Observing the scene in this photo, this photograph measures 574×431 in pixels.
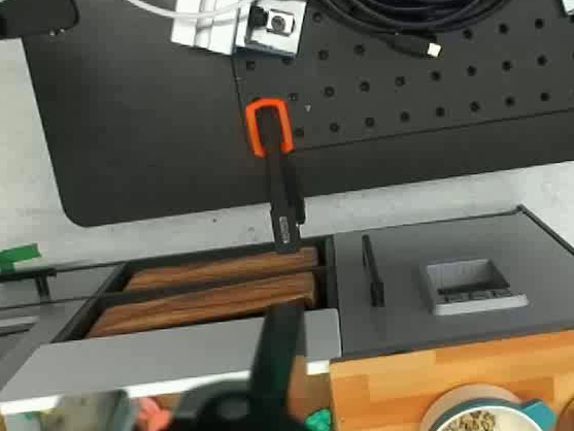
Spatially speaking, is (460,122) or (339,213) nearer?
(460,122)

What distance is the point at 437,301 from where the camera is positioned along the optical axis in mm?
828

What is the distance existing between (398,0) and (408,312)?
40.2 centimetres

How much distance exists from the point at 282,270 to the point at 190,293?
0.433ft

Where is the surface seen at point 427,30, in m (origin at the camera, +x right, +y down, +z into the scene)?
(0.098, -0.128, 0.523)

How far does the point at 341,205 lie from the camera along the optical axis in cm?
123.9

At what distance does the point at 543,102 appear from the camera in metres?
0.541

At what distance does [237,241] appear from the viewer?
4.117 feet

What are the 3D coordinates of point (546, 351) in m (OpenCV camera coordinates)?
(0.246, 0.129, 0.689)

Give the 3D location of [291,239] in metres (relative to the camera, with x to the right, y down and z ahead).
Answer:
(0.004, 0.019, 0.591)

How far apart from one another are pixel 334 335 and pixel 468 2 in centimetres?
40.5

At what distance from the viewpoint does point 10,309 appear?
114.2 cm

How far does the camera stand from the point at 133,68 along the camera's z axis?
579mm

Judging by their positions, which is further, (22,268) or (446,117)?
(22,268)

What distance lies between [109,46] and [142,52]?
2.4cm

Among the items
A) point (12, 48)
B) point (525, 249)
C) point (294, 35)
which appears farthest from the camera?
point (12, 48)

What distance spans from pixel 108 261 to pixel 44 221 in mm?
114

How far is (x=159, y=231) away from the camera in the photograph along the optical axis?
125.1 cm

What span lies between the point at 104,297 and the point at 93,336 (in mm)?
142

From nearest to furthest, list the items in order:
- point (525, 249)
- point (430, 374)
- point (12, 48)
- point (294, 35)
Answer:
point (294, 35), point (430, 374), point (525, 249), point (12, 48)

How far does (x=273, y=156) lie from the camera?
1.863ft

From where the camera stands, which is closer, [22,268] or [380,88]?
[380,88]

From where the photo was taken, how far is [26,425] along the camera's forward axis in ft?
2.570
